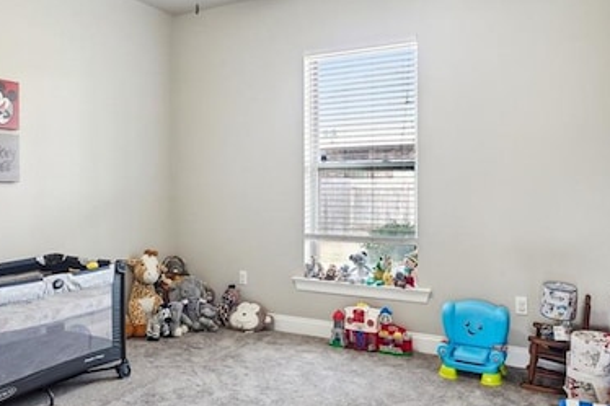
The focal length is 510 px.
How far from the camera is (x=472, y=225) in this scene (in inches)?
135

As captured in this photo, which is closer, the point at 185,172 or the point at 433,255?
the point at 433,255

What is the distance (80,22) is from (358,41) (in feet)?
6.65

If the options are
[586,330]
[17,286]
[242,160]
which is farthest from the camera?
[242,160]

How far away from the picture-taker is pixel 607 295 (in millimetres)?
3070

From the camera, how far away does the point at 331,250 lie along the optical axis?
4.01m

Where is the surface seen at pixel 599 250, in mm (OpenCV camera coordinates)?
(1729, 274, 3089)

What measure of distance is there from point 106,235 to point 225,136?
1241 mm

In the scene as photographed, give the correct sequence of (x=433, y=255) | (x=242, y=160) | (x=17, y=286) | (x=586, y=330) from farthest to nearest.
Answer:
(x=242, y=160)
(x=433, y=255)
(x=586, y=330)
(x=17, y=286)

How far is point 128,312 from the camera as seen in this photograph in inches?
154

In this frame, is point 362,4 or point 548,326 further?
point 362,4

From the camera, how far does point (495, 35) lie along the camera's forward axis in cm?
330

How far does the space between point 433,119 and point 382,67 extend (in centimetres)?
55

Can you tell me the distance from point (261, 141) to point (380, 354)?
1.86 meters

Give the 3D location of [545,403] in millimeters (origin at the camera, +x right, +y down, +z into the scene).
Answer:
(1263, 1053, 2786)

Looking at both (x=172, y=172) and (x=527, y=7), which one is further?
(x=172, y=172)

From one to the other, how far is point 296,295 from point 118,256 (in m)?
1.44

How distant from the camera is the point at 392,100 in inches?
145

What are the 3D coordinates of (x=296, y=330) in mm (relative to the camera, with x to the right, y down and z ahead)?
(-76, 992, 4056)

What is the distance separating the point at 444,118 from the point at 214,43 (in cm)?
206

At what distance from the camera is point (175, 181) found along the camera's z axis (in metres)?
4.54

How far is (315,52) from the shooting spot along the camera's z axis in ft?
12.7

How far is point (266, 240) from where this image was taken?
164 inches
